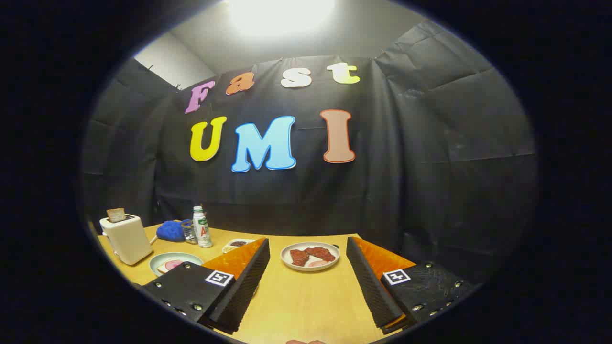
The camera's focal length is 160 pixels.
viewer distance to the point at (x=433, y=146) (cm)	44.5
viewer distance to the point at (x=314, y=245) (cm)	47.1
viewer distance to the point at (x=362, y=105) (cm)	56.3
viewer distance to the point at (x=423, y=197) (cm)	51.4
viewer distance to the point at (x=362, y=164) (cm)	60.1
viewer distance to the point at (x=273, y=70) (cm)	64.0
